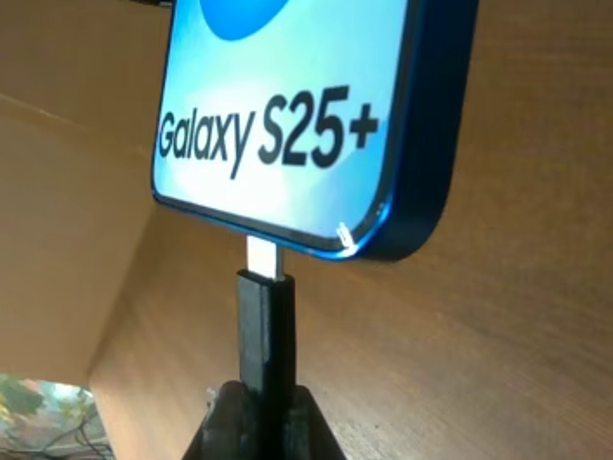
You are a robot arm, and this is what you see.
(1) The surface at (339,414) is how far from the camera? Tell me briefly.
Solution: From the viewpoint of this photo, the surface at (339,414) is 17.5 in away.
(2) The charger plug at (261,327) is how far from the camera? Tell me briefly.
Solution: From the viewpoint of this photo, the charger plug at (261,327) is 3.5 in away.
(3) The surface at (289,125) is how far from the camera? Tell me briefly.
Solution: From the viewpoint of this photo, the surface at (289,125) is 2.9 in away.
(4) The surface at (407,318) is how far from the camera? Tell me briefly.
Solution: From the viewpoint of this photo, the surface at (407,318) is 16.6 in away.
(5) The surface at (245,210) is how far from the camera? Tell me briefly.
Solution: From the viewpoint of this photo, the surface at (245,210) is 3.2 in away.
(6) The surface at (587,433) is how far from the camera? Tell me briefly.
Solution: From the viewpoint of this photo, the surface at (587,433) is 11.9 in away.
